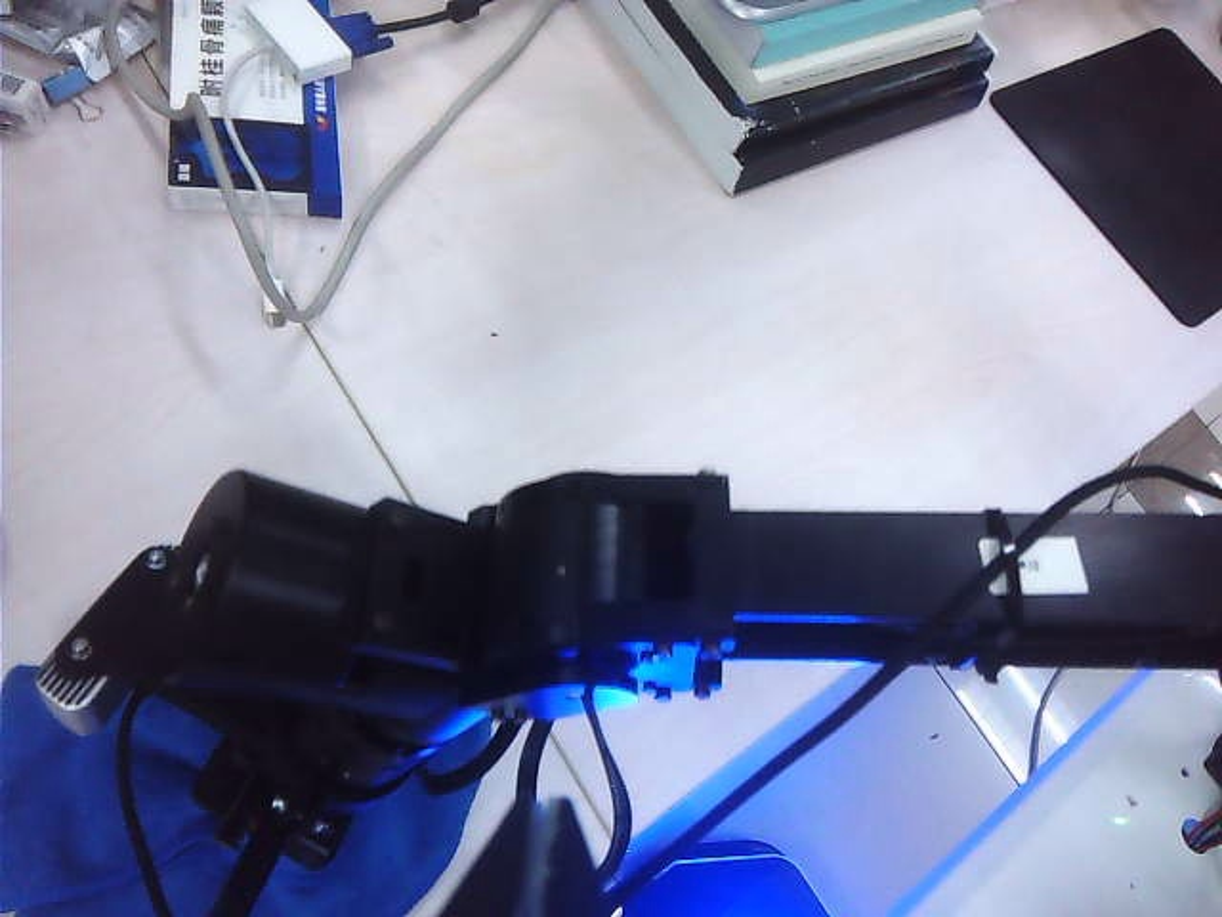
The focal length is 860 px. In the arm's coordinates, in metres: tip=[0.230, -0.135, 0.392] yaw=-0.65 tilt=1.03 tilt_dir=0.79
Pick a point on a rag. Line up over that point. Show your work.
Rag: pixel (77, 805)
Where the gripper would land: (432, 910)
Gap right in the image ≈ -0.157 m
Gap up in the image ≈ 0.034 m
Image right, in the arm's axes = (cos(yaw), sin(yaw)) = (cos(-0.65), sin(-0.65)) = (0.796, -0.605)
Image up, in the arm's axes = (-sin(yaw), cos(yaw)) = (0.605, 0.796)
Move = gap right × image right + gap up × image up = -0.157 × (0.796, -0.605) + 0.034 × (0.605, 0.796) = (-0.104, 0.122) m
Goal = tip + move = (0.230, -0.135) + (-0.104, 0.122) = (0.126, -0.013) m
Distance to move = √((-0.104)² + 0.122²) = 0.160 m
Lined up to begin with (within 0.02 m)? 0.160 ≥ 0.02, so no
